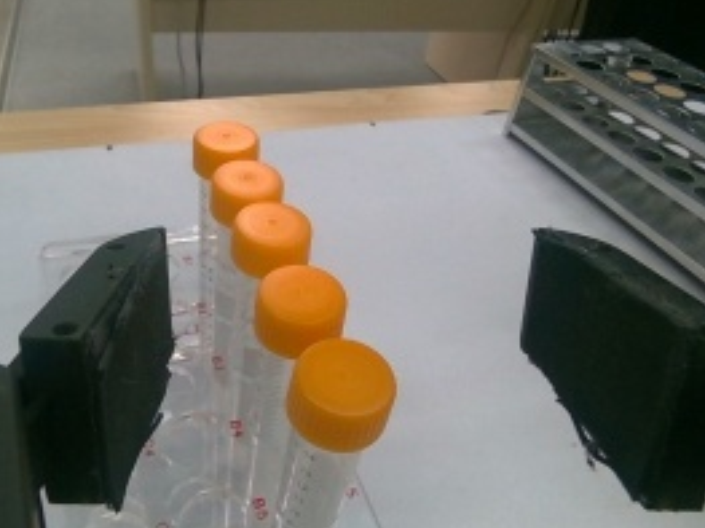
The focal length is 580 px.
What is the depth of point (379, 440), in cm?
24.3
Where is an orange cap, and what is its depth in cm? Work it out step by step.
Pixel: (341, 381)
Opposite edges: (324, 445), (358, 343)
Size in the image = sqrt((358 - 324)^2 + (445 - 343)^2) = 108 px
Physical size ≈ 2.1 cm
Depth = focal length * physical size / size in the image = 580 * 2.1 / 108 = 11.3 cm
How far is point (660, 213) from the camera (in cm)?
35.6
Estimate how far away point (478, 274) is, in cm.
33.1
